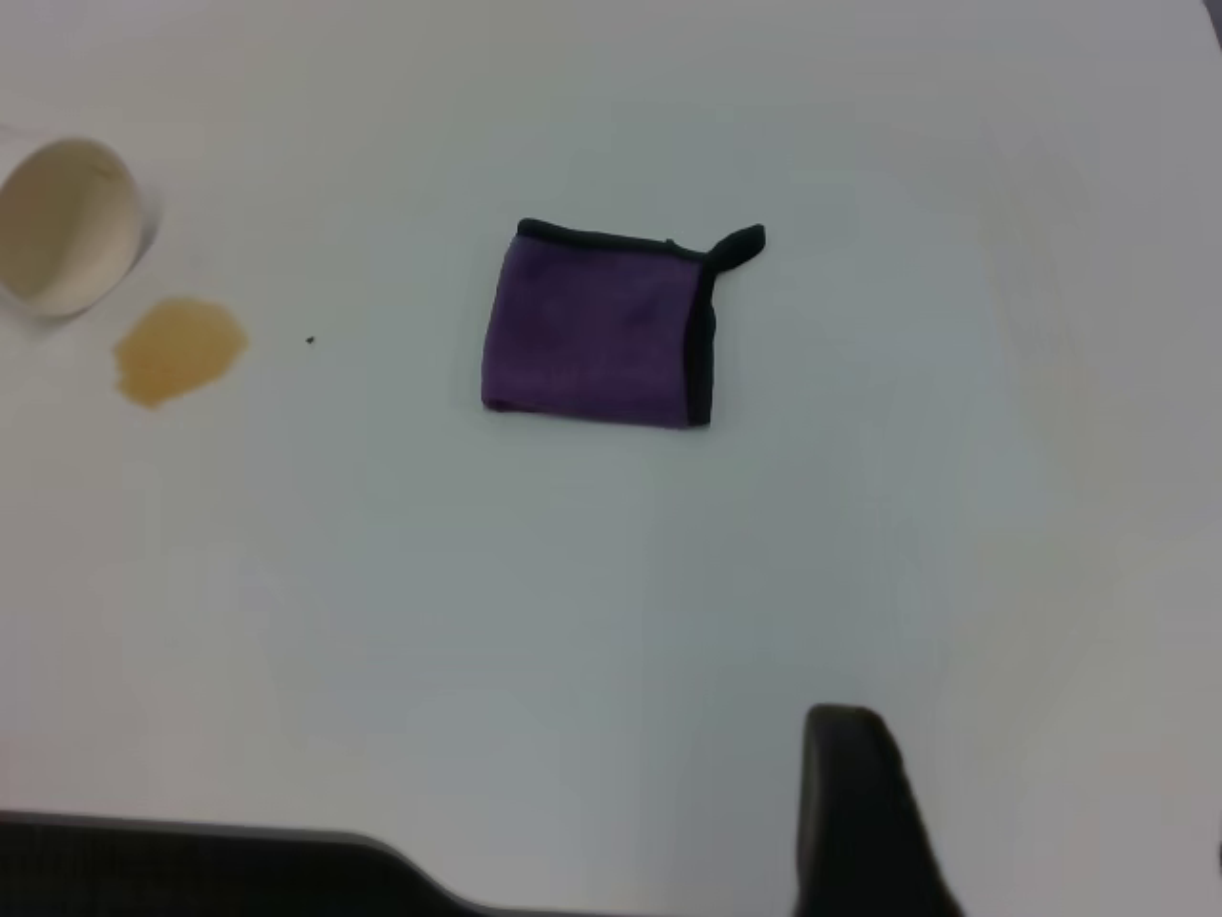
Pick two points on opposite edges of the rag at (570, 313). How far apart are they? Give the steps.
True size ≈ 11.4 cm
Edge pixels: (492, 306), (715, 327)
Size in pixels = √((715 - 492)² + (327 - 306)²) = 224 px
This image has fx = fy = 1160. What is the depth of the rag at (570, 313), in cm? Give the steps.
Depth = focal length × true size / size in pixels = 1160 × 11.4 / 224 = 59.0 cm
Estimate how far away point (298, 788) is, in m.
0.476
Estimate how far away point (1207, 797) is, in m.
0.475
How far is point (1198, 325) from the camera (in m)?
0.604
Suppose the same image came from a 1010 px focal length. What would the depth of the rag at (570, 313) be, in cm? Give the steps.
Depth = focal length × true size / size in pixels = 1010 × 11.4 / 224 = 51.4 cm
